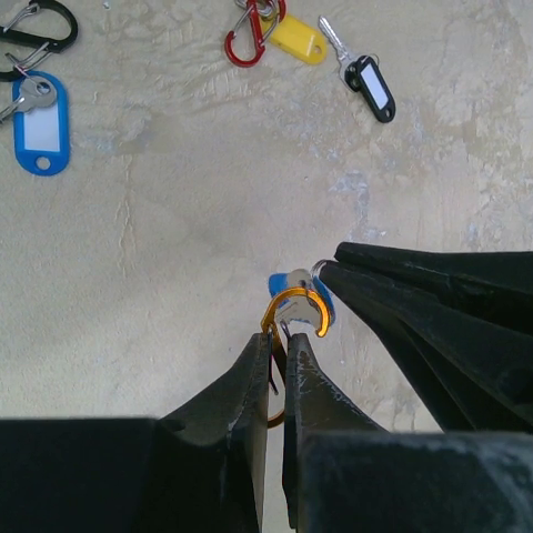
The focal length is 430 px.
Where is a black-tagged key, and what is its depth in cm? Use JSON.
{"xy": [362, 77], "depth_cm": 28.9}
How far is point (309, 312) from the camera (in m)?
0.151
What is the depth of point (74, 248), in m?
0.212
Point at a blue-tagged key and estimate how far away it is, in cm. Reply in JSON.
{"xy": [295, 308], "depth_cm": 15.0}
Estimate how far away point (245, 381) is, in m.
0.097
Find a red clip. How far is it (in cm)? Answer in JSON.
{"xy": [237, 61], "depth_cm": 25.0}
